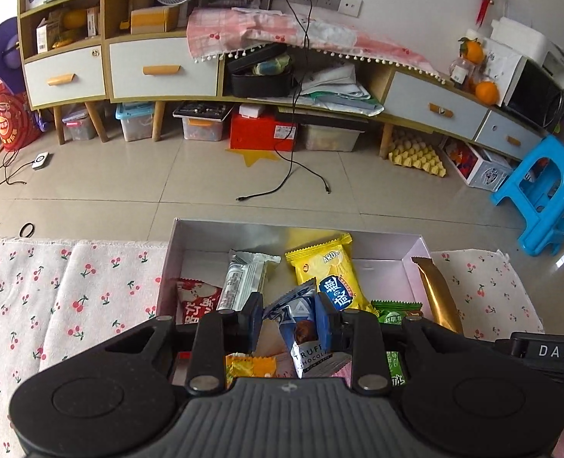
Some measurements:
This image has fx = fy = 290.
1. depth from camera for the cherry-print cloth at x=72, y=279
8.7 inches
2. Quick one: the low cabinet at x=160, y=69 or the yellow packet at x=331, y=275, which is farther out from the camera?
The low cabinet
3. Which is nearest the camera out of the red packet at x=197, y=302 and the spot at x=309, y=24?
The red packet at x=197, y=302
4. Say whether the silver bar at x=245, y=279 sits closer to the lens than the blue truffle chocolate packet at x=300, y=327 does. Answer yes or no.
No
